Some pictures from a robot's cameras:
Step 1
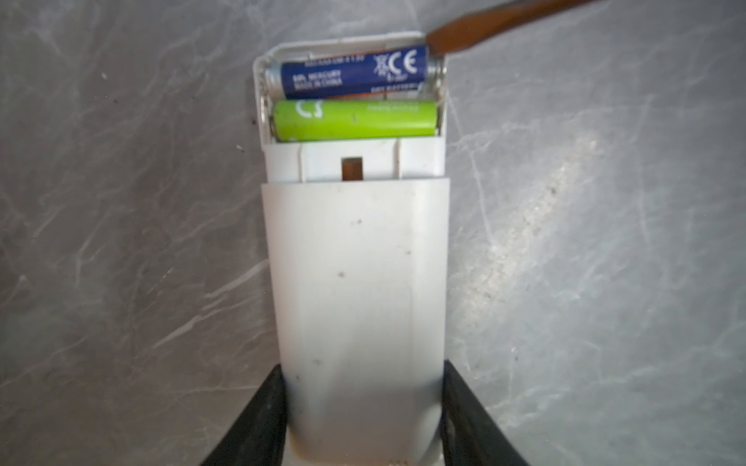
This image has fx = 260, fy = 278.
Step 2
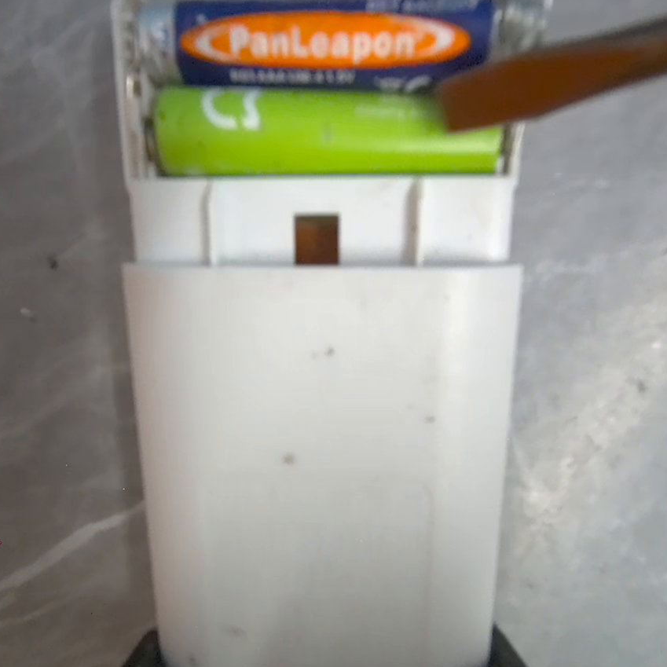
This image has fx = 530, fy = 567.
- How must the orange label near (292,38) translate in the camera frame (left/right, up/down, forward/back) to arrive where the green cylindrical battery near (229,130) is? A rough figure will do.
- 8 mm to the left; 9 mm down; 3 mm forward.
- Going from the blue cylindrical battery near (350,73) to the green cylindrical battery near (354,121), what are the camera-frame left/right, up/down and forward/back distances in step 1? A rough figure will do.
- 1 mm to the right; 12 mm down; 0 mm back.
